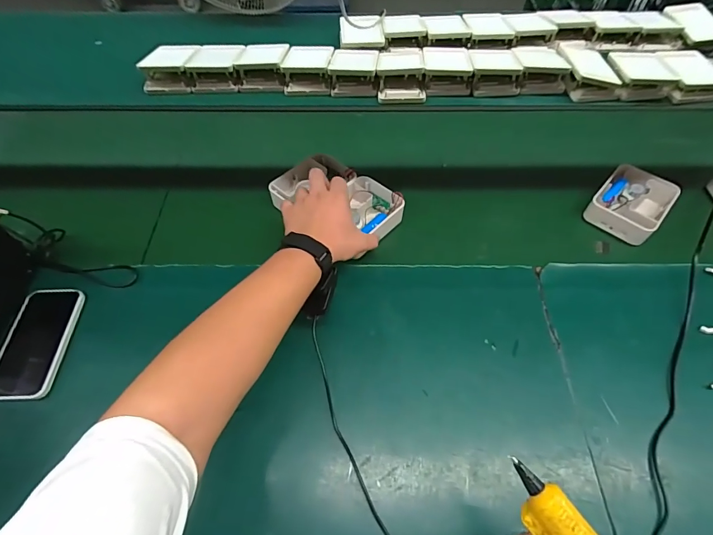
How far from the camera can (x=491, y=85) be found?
83.5cm

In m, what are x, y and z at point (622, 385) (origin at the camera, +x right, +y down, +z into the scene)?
(0.332, 0.147, 0.484)

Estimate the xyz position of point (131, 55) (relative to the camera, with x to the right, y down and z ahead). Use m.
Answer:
(-0.584, -0.547, 1.001)

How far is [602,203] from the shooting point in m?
0.62

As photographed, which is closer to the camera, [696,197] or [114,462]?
[114,462]

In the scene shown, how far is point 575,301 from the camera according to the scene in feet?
1.80

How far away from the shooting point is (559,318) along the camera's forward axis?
0.54 metres

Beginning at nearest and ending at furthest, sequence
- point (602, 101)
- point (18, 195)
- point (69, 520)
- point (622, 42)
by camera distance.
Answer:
point (69, 520) < point (18, 195) < point (602, 101) < point (622, 42)

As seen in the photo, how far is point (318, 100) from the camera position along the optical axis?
0.84 meters

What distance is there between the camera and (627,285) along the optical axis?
1.822 ft

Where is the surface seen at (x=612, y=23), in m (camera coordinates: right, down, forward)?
(0.626, -0.597, 0.947)

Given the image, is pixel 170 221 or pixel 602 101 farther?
pixel 602 101

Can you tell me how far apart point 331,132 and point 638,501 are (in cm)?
124.4

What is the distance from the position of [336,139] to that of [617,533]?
125.2cm

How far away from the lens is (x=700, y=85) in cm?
81.0

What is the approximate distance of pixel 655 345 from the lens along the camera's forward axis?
0.51 meters

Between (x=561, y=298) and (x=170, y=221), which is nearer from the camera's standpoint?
(x=561, y=298)

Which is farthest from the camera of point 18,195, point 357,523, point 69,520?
point 18,195

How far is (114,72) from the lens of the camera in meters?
0.98

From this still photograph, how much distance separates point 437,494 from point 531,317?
0.864ft

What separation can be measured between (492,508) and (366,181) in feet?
1.60

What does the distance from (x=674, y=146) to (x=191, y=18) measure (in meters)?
1.28

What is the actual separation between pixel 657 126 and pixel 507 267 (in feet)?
1.94
